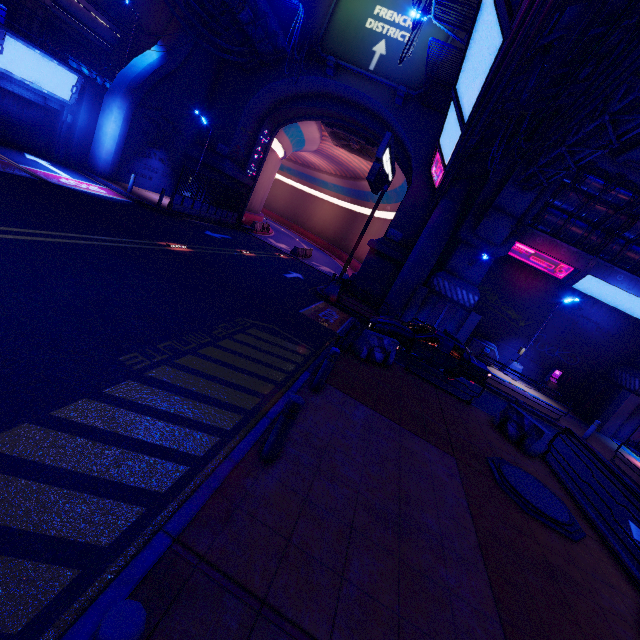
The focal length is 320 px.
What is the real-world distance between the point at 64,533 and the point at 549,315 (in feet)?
81.6

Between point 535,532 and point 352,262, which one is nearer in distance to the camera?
point 535,532

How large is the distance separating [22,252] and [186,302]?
11.7 ft

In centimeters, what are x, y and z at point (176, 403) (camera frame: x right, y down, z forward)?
(-229, 133, 511)

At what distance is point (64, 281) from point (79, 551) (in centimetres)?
599

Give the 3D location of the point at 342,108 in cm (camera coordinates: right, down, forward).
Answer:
(168, -1575, 2383)

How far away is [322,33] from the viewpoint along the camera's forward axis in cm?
2030

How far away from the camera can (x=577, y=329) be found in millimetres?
21094

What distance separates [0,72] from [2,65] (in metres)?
0.46

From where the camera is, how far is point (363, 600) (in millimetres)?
3438

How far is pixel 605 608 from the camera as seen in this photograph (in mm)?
5090

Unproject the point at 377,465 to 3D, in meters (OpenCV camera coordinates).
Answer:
(1.03, 2.61, 5.74)

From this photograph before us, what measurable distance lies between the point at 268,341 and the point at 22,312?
5.12 meters

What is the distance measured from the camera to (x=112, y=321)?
6.36 m

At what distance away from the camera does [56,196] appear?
12156 millimetres

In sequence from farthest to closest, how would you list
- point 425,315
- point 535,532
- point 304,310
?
point 425,315 → point 304,310 → point 535,532

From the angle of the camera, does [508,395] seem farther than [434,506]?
Yes

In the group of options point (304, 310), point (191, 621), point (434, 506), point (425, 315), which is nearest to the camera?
point (191, 621)

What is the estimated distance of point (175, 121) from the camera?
72.0 ft

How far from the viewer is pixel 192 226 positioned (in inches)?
758

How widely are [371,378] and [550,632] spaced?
6006 millimetres

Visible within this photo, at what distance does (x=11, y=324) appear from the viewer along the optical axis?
502 cm

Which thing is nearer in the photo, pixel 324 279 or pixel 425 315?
pixel 425 315
